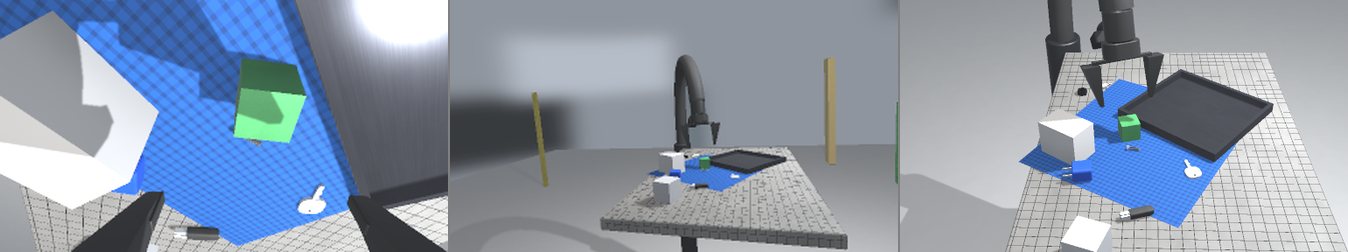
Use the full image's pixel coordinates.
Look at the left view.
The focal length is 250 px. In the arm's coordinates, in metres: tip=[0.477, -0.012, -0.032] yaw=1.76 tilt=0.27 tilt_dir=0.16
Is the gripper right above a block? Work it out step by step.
Block: pixel (41, 113)
Spot straight below the gripper: (253, 129)
Gap right in the picture ≈ -0.100 m
Gap up in the picture ≈ 0.028 m
Picture right, in the arm's axes = (cos(yaw), sin(yaw)) = (cos(1.76), sin(1.76)) = (-0.188, 0.982)
Picture up, in the arm's axes = (-sin(yaw), cos(yaw)) = (-0.982, -0.188)
Move = gap right × picture right + gap up × picture up = -0.100 × (-0.188, 0.982) + 0.028 × (-0.982, -0.188) = (-0.009, -0.103) m
Target = tip + move = (0.477, -0.012) + (-0.009, -0.103) = (0.468, -0.115) m
Length of the move = √((-0.009)² + (-0.103)²) = 0.103 m
Lined up (within 0.02 m)? 0.103 ≥ 0.02, so no
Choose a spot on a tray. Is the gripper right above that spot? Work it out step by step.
Tray: pixel (447, 37)
Spot straight below the gripper: (253, 129)
Gap right in the picture ≈ 0.112 m
Gap up in the picture ≈ 0.047 m
Picture right, in the arm's axes = (cos(yaw), sin(yaw)) = (cos(1.76), sin(1.76)) = (-0.188, 0.982)
Picture up, in the arm's axes = (-sin(yaw), cos(yaw)) = (-0.982, -0.188)
Move = gap right × picture right + gap up × picture up = 0.112 × (-0.188, 0.982) + 0.047 × (-0.982, -0.188) = (-0.067, 0.101) m
Target = tip + move = (0.477, -0.012) + (-0.067, 0.101) = (0.410, 0.089) m
Length of the move = √((-0.067)² + 0.101²) = 0.121 m
Lined up (within 0.02 m)? 0.121 ≥ 0.02, so no
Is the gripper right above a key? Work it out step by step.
Key: pixel (312, 202)
Spot straight below the gripper: (253, 129)
Gap right in the picture ≈ 0.070 m
Gap up in the picture ≈ -0.128 m
Picture right, in the arm's axes = (cos(yaw), sin(yaw)) = (cos(1.76), sin(1.76)) = (-0.188, 0.982)
Picture up, in the arm's axes = (-sin(yaw), cos(yaw)) = (-0.982, -0.188)
Move = gap right × picture right + gap up × picture up = 0.070 × (-0.188, 0.982) + (-0.128) × (-0.982, -0.188) = (0.113, 0.093) m
Target = tip + move = (0.477, -0.012) + (0.113, 0.093) = (0.590, 0.081) m
Length of the move = √(0.113² + 0.093²) = 0.146 m
Lined up (within 0.02 m)? 0.146 ≥ 0.02, so no
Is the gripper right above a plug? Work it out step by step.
Plug: pixel (197, 232)
Spot straight below the gripper: (253, 129)
Gap right in the picture ≈ -0.057 m
Gap up in the picture ≈ -0.190 m
Picture right, in the arm's axes = (cos(yaw), sin(yaw)) = (cos(1.76), sin(1.76)) = (-0.188, 0.982)
Picture up, in the arm's axes = (-sin(yaw), cos(yaw)) = (-0.982, -0.188)
Move = gap right × picture right + gap up × picture up = -0.057 × (-0.188, 0.982) + (-0.190) × (-0.982, -0.188) = (0.197, -0.020) m
Target = tip + move = (0.477, -0.012) + (0.197, -0.020) = (0.674, -0.032) m
Length of the move = √(0.197² + (-0.020)²) = 0.198 m
Lined up (within 0.02 m)? 0.198 ≥ 0.02, so no
